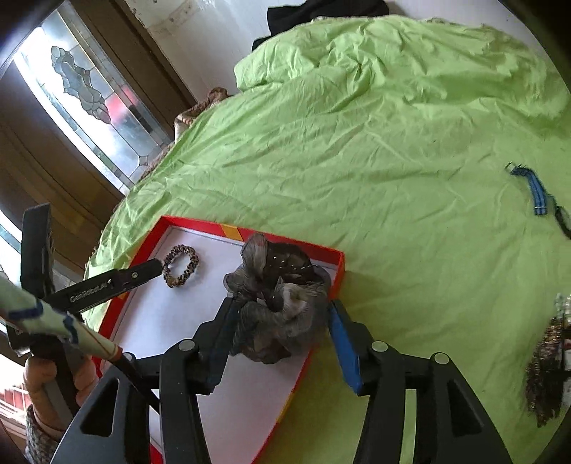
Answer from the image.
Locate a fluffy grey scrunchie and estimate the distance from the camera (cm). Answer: (281, 296), 11.7 cm
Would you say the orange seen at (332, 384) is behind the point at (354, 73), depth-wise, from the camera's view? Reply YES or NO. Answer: No orange in view, so I can't say.
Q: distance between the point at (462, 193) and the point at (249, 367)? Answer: Approx. 27.2 cm.
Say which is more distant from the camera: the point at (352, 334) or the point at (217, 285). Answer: The point at (217, 285).
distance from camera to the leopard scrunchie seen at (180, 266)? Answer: Approx. 24.8 cm.
